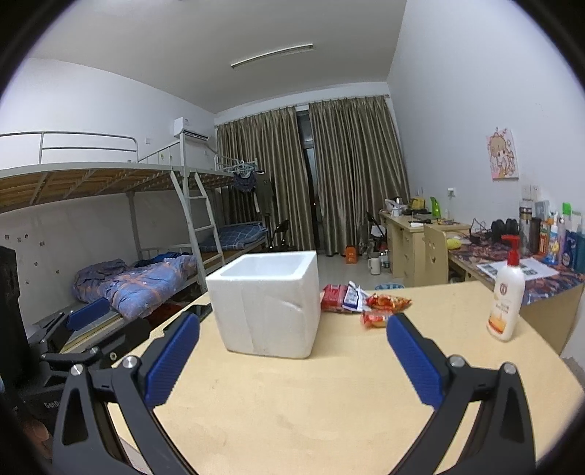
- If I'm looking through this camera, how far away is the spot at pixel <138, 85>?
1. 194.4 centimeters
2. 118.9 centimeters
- 1.
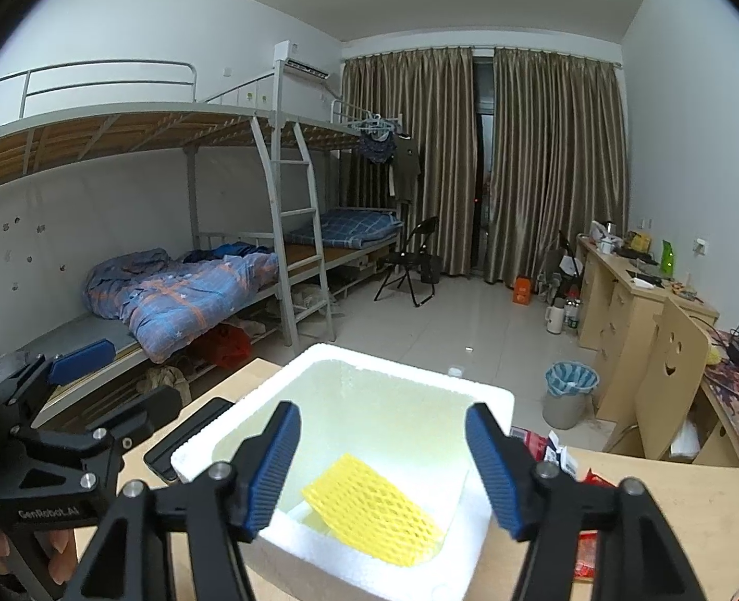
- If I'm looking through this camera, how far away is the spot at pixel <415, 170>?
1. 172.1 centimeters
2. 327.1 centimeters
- 2.
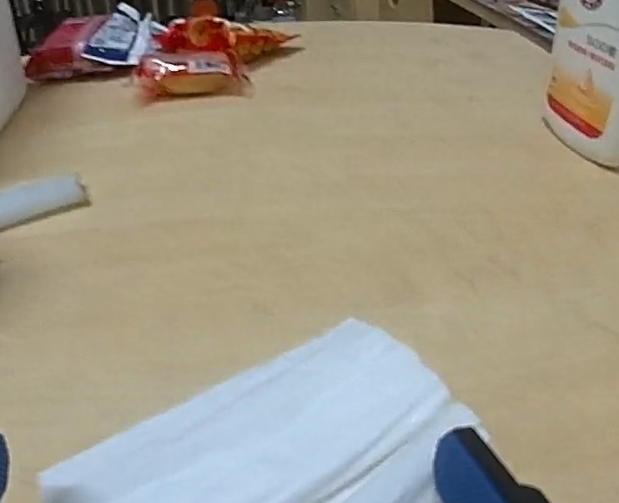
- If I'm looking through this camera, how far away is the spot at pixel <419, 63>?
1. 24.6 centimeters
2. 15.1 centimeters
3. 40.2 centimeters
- 3.
